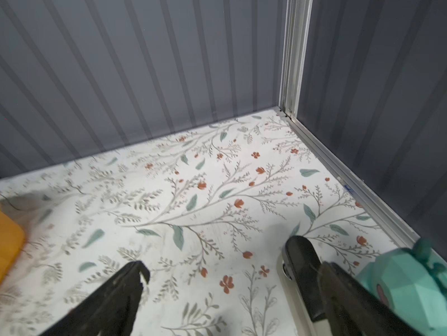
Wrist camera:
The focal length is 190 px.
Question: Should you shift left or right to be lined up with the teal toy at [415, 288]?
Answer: The teal toy at [415, 288] is positioned to the gripper's right.

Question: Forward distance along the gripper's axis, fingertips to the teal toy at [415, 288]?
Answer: Measured along the approach axis, the fingertips are short of the teal toy at [415, 288] by 15 millimeters.

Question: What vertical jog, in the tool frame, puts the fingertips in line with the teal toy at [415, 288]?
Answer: For the arm to point straight at the teal toy at [415, 288], its up/down shift in the gripper's own frame is 35 millimeters down.

